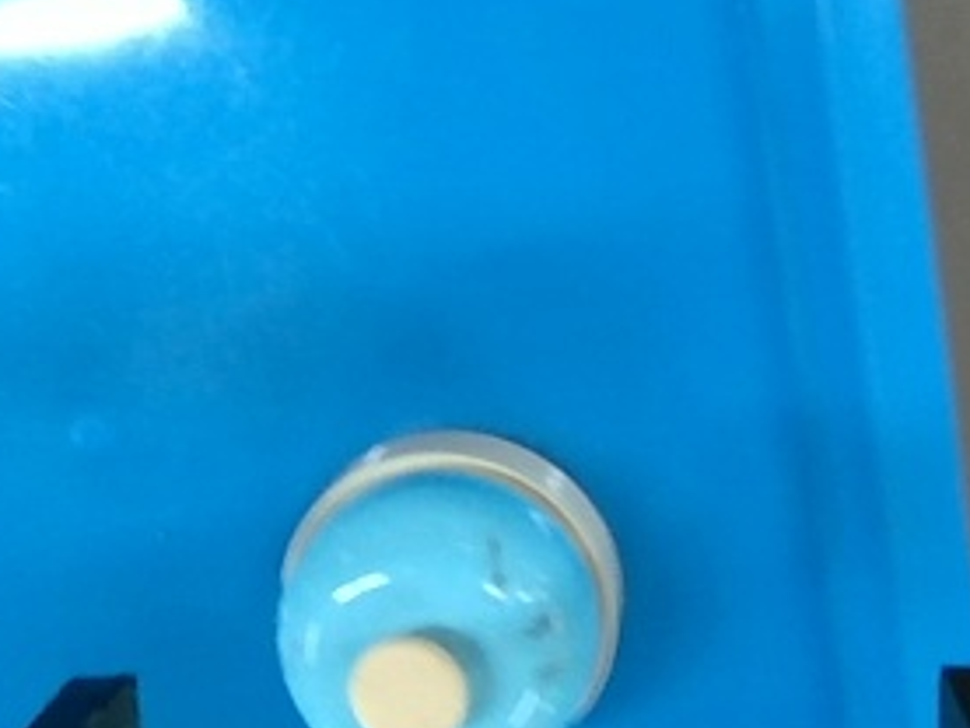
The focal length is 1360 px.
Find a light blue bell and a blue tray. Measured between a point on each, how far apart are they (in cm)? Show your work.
Light blue bell: pixel (446, 614), depth: about 22.8 cm
Blue tray: pixel (887, 57), depth: about 21.8 cm
Gap across the image: about 11.8 cm
Depth gap = 22.8 - 21.8 = 1.0 cm
Distance = sqrt(gap across the image^2 + depth gap^2) = sqrt(11.8^2 + 1.0^2) = 11.8 cm
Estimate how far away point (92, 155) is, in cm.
25.9
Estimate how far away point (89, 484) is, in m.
0.269
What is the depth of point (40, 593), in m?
0.273
